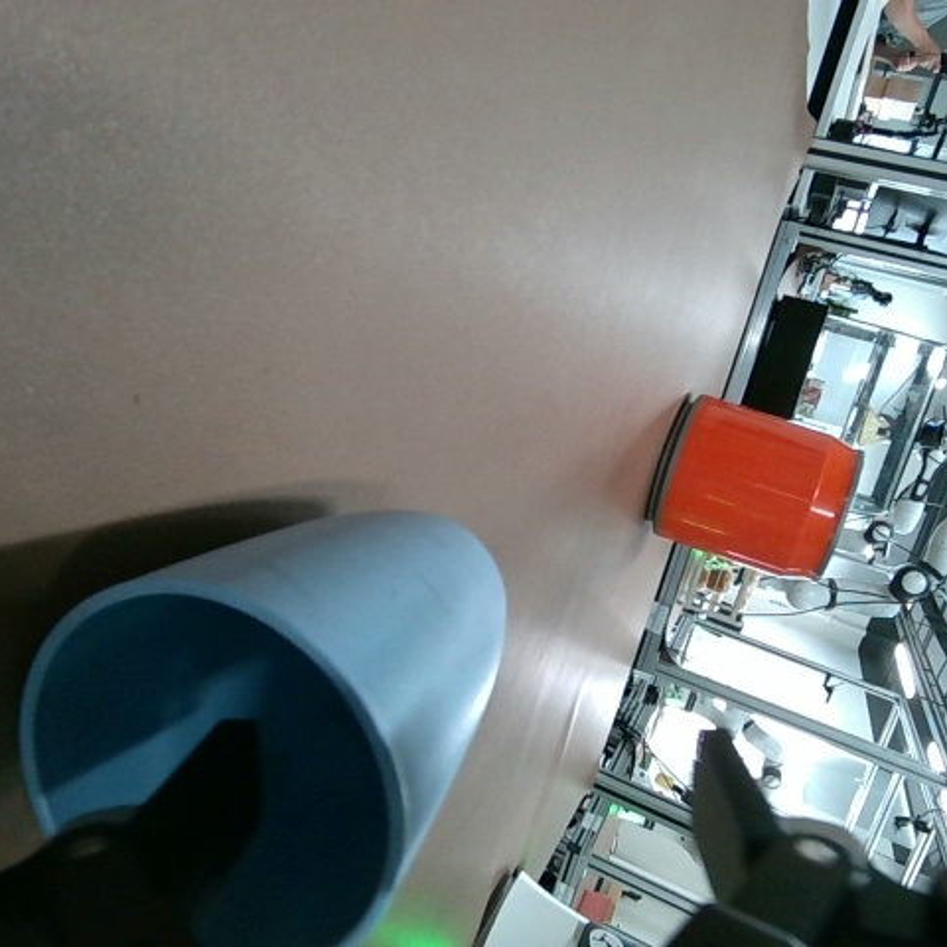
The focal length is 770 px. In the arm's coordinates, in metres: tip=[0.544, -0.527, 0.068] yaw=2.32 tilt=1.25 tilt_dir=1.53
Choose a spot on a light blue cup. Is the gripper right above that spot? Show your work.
Light blue cup: pixel (346, 632)
Where the gripper would land: (251, 667)
Error right in the image ≈ -0.002 m
Error up in the image ≈ 0.045 m
Image right, in the arm's axes = (cos(yaw), sin(yaw)) = (cos(2.32), sin(2.32)) = (-0.681, 0.732)
Image up, in the arm's axes = (-sin(yaw), cos(yaw)) = (-0.732, -0.681)
Move = error right × image right + error up × image up = -0.002 × (-0.681, 0.732) + 0.045 × (-0.732, -0.681) = (-0.032, -0.032) m
Target = tip + move = (0.544, -0.527) + (-0.032, -0.032) = (0.512, -0.559) m
Length of the move = √((-0.032)² + (-0.032)²) = 0.045 m
Lined up (within 0.02 m)? 0.045 ≥ 0.02, so no
